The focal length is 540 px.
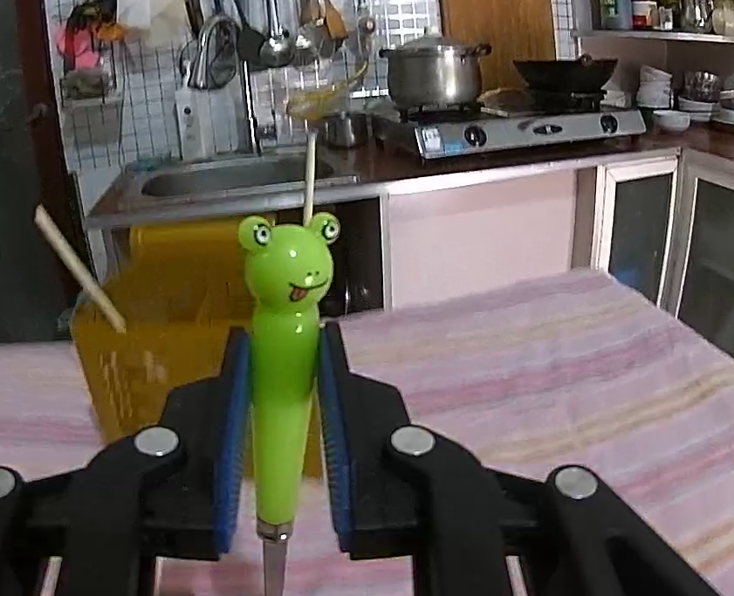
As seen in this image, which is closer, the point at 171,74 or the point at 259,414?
the point at 259,414

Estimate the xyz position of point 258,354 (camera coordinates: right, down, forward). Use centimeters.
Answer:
(-2.3, 1.2, 11.4)

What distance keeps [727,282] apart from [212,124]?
5.089 feet

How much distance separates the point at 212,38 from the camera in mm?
1258

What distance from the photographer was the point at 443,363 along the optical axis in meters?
0.474

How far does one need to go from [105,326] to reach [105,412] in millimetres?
68

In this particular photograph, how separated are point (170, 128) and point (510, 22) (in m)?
1.152

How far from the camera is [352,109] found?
1.532 metres

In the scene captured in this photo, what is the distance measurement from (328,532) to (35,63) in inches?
61.91

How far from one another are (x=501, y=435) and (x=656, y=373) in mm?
156

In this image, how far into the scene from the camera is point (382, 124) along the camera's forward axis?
4.575 feet

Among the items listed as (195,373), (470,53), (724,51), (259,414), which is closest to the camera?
(259,414)

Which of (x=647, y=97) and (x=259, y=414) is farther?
(x=647, y=97)

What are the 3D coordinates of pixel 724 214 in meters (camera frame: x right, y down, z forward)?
(0.986, -0.170, 1.220)

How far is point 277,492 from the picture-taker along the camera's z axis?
126 mm

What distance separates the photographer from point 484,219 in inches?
49.55

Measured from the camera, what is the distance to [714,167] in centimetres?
119.1

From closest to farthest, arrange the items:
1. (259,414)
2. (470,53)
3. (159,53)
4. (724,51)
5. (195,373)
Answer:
(259,414) < (195,373) < (470,53) < (159,53) < (724,51)

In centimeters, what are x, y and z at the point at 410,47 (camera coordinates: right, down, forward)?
(12.0, -59.8, 120.4)

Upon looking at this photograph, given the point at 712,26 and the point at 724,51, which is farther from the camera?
the point at 724,51

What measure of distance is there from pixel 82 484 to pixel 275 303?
5.6 centimetres

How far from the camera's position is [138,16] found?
1.148 metres

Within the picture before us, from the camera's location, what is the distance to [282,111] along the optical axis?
4.796 feet
